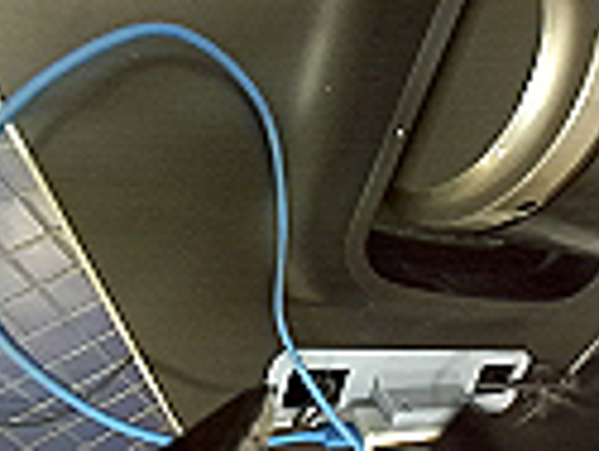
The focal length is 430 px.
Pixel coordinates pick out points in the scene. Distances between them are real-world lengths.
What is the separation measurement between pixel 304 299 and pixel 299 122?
8.9cm

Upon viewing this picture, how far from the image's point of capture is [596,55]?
131 millimetres

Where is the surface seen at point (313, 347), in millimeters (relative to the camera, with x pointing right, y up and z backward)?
(8, -68, -238)

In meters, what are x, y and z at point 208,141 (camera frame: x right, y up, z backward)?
(-0.037, 0.034, -0.179)

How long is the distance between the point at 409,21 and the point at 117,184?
0.13 metres

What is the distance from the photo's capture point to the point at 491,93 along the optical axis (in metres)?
0.15

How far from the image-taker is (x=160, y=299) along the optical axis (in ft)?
0.64

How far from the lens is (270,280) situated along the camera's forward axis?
0.21m

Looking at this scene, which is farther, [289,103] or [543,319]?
[543,319]

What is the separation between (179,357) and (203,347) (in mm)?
12

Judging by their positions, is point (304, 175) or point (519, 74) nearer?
point (519, 74)

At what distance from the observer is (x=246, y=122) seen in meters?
0.18

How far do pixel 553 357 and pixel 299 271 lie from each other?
10.17 inches

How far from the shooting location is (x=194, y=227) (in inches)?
7.42

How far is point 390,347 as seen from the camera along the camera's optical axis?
0.857 feet

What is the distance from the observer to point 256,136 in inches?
7.31

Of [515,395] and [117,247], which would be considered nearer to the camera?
[117,247]

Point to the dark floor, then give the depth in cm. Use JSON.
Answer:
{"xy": [7, 299], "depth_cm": 50.2}
